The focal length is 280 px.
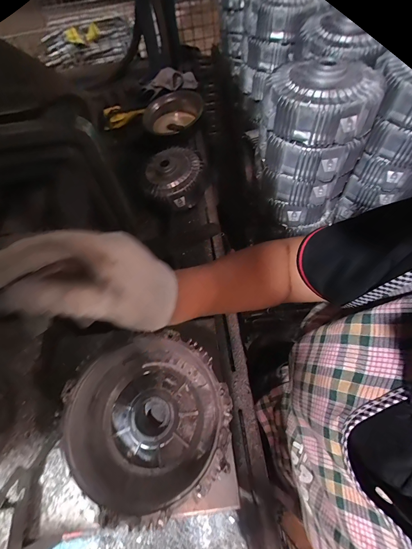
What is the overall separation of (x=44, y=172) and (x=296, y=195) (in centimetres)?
64.3

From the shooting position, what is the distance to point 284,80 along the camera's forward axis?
18.35 inches

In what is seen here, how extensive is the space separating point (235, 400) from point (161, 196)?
493mm

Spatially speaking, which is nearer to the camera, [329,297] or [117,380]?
[329,297]

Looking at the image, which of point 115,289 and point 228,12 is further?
point 228,12

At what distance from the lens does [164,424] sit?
0.38 metres

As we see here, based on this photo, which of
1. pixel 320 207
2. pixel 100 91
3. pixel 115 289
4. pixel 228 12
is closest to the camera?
pixel 115 289

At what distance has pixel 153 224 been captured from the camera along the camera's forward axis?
717 millimetres

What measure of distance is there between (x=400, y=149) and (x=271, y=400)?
1.716 feet

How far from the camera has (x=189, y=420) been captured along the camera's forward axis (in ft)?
1.23

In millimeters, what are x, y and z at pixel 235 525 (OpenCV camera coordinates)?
(48, 408, 454)

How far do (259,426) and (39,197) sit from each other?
800 mm

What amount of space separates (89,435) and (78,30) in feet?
5.62

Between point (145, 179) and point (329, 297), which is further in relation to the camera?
point (145, 179)

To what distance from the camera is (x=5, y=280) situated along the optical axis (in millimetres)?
160

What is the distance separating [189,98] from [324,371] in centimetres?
83.1

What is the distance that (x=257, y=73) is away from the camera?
0.70m

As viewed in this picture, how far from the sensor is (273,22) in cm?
61.0

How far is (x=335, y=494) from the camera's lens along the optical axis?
0.769 ft

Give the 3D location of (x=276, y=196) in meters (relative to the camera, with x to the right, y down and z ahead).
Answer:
(0.151, -0.166, 0.597)

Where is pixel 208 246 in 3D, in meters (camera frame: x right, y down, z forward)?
(0.006, -0.069, 0.679)

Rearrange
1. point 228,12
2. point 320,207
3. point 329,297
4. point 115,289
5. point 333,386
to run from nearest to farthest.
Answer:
point 115,289 < point 333,386 < point 329,297 < point 320,207 < point 228,12

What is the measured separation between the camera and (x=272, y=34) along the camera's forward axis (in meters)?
0.63
